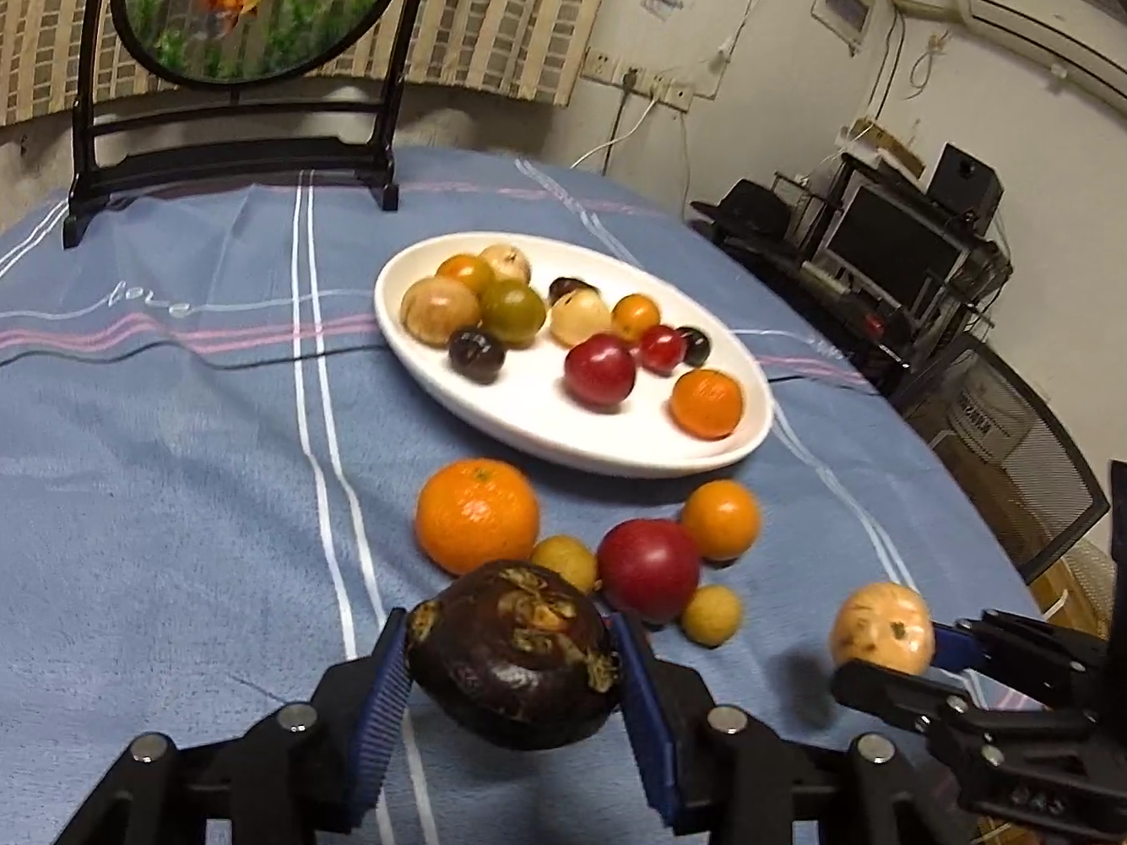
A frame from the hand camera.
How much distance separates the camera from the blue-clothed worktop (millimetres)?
~156 millimetres

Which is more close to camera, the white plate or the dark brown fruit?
the dark brown fruit

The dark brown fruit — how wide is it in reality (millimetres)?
~39 millimetres

